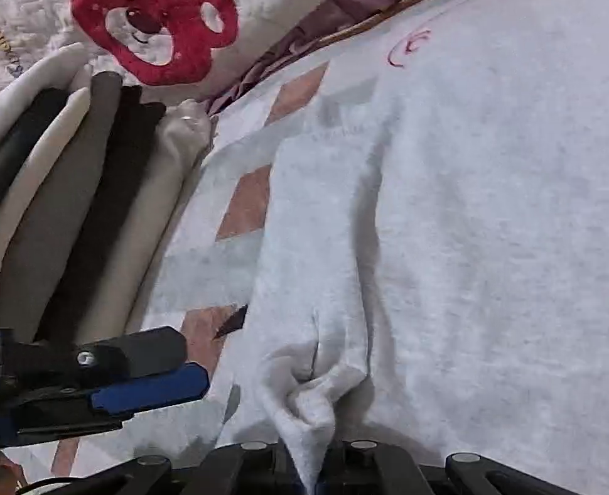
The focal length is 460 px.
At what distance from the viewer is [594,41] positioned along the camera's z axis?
217mm

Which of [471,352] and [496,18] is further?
[496,18]

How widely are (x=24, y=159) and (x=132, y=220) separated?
135 millimetres

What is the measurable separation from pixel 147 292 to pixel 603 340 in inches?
16.00

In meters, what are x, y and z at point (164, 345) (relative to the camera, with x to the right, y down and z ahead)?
(-0.053, 0.036, 0.168)

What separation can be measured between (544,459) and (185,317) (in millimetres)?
299

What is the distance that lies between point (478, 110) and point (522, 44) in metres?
0.065

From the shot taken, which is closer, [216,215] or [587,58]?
[587,58]

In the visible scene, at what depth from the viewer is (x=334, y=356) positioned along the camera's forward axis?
0.168 meters

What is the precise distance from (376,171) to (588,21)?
0.576ft

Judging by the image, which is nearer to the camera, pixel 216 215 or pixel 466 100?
pixel 466 100

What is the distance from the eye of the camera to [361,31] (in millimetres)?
434

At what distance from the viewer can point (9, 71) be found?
26.86 inches

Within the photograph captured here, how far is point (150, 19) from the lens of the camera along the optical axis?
527 mm

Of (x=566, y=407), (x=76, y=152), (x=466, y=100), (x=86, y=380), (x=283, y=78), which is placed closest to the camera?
(x=566, y=407)

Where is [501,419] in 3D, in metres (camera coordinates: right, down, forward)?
(0.069, 0.057, 0.143)

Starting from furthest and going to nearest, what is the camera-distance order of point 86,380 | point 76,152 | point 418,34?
point 76,152
point 418,34
point 86,380

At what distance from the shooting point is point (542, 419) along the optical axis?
0.133 metres

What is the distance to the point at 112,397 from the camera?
203 millimetres

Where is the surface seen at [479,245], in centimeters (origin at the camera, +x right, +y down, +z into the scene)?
(7.3, -0.2, 18.5)

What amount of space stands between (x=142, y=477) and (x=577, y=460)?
13.0 centimetres

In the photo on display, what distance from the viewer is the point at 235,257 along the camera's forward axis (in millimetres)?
361

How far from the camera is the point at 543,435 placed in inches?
5.11
